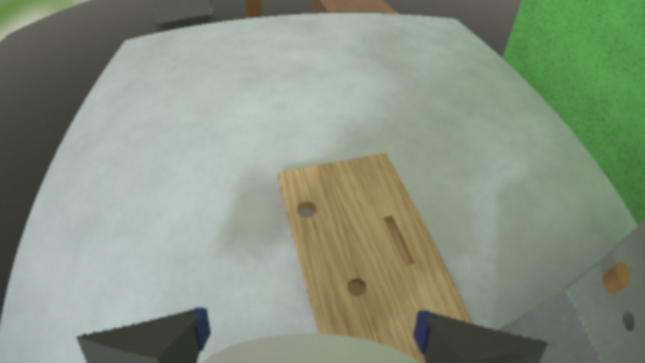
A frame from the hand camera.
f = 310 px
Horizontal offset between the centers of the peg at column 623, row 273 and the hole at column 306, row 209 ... 7.6 in
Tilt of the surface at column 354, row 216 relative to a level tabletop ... 0°
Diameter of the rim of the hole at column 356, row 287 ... 0.5 in
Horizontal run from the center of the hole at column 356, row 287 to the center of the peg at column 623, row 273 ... 5.4 in
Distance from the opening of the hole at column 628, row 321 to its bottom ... 0.3 in
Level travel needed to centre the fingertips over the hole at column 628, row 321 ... 6.7 in
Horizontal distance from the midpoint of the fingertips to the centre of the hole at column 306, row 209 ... 3.7 in
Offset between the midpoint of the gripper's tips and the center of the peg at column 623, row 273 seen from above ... 6.3 in
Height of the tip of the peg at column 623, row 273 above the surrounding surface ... 0.4 in
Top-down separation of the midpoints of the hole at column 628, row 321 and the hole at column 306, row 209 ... 8.3 in
